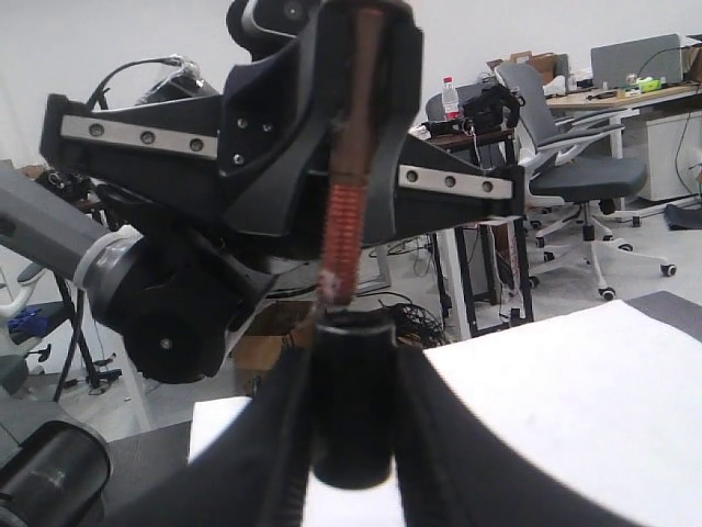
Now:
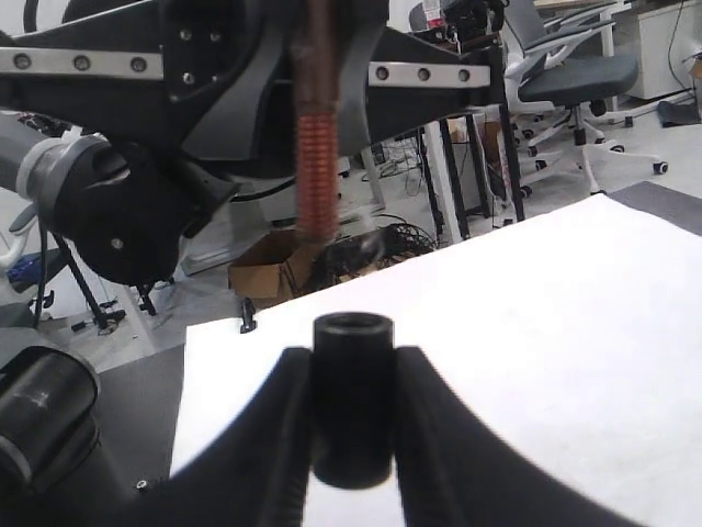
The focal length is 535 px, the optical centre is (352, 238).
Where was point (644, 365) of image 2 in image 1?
[670, 488]
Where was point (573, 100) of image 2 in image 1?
[582, 197]
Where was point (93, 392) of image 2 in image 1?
[106, 473]
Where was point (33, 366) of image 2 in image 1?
[50, 442]
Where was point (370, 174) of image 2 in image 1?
[378, 250]
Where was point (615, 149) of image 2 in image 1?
[623, 248]
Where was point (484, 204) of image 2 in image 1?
[491, 291]
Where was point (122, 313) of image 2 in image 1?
[117, 373]
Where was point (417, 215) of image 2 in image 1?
[423, 296]
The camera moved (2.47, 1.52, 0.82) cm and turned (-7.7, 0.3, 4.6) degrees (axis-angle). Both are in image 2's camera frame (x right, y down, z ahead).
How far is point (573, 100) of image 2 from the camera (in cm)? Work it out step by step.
Same point in image 1: (582, 197)
Lens distortion: small
Corrected for the turn = (582, 197) rotated by (7.7, -0.3, -4.6) degrees = (577, 105)
Shift in y = 105 - 100 = 5 px, too small to triangulate
Estimated depth ≈ 225.5 cm
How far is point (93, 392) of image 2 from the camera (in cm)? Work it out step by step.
Same point in image 1: (106, 473)
Lens distortion: small
Corrected for the turn = (106, 473) rotated by (7.7, -0.3, -4.6) degrees = (131, 410)
Shift in x = 131 - 93 = 38 px
Pixels from centre = 131 - 352 = -221 px
Depth = (focal length * move right - pixels from centre * move ahead) / shift = (535 * 2.47 - (-221) * 0.82) / 38 = (1321.45 - (-181.22)) / 38 = 1502.67 / 38 = 39.5 cm
